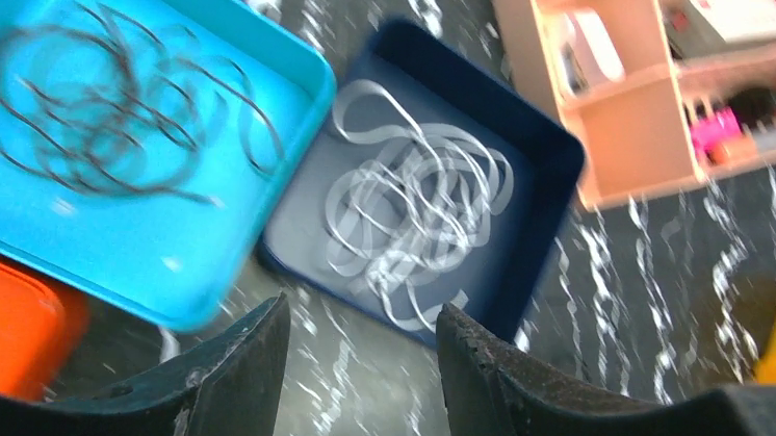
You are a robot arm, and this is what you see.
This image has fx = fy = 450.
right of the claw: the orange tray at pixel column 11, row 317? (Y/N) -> N
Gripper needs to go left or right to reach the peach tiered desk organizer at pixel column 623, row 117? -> right
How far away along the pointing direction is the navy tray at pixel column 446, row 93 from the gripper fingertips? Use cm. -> 23.5 cm
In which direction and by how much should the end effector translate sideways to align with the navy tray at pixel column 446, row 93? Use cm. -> right 6.4 cm
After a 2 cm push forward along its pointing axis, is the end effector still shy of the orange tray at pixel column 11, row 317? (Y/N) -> Y
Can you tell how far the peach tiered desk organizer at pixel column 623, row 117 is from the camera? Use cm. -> 36.0 cm
